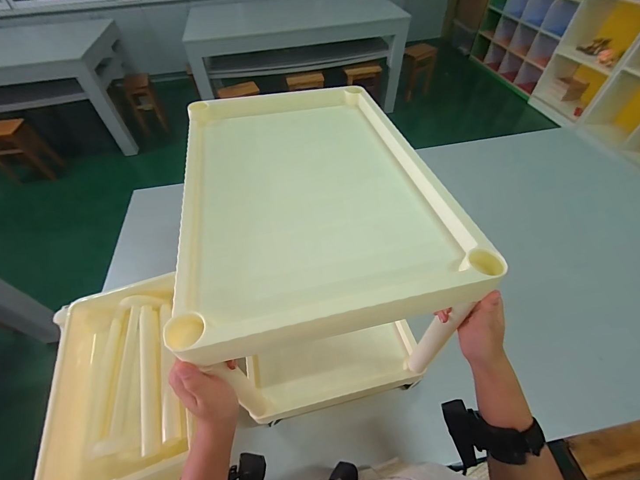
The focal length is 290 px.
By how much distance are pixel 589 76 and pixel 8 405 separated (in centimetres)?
395.2

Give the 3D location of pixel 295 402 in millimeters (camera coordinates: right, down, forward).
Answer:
(-46, 302, 538)

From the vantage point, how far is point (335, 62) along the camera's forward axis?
2.555 meters

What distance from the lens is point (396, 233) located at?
37.5cm

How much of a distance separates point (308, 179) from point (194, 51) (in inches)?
83.49

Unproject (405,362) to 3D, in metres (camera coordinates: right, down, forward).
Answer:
(0.163, 0.234, 0.555)

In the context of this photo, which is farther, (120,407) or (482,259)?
(120,407)

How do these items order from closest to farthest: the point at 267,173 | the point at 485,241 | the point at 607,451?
the point at 485,241
the point at 267,173
the point at 607,451

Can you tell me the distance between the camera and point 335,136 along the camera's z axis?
53.0 centimetres

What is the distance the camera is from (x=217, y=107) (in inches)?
21.35

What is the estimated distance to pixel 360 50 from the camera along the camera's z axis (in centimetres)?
244.0

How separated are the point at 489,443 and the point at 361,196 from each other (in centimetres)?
35.0

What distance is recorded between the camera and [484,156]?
1.031m

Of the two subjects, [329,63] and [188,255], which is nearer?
[188,255]

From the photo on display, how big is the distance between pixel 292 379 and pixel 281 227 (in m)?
0.330

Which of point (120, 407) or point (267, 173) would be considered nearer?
point (267, 173)

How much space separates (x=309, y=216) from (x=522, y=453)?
376 mm

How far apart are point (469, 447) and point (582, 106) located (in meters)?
2.693

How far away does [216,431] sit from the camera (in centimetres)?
30.4

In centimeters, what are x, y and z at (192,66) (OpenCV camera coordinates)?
(-92.6, -125.6, 210.1)

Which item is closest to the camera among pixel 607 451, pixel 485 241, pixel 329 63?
pixel 485 241

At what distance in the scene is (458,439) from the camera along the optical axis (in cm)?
37.4

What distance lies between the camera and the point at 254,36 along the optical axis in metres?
2.319
